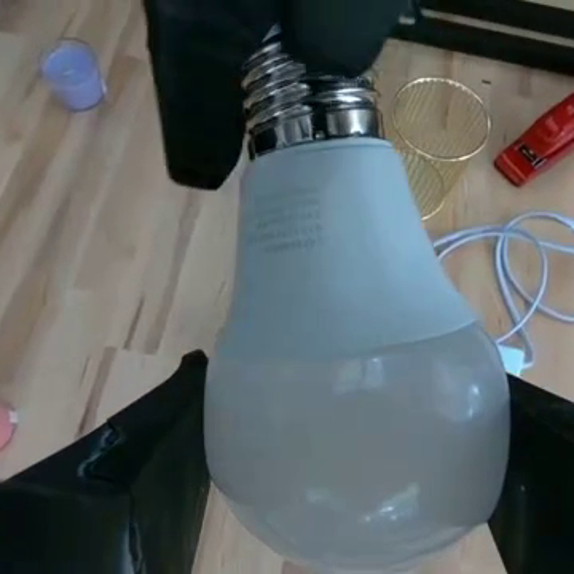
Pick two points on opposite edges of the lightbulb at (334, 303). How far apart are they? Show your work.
Physical size: about 4.3 cm
Edge pixels: (233, 291), (478, 321)
Apparent size = sqrt((478 - 233)^2 + (321 - 291)^2) = 247 px
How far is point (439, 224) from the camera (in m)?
0.486
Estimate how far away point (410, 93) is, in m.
0.538
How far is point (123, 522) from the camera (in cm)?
5.7
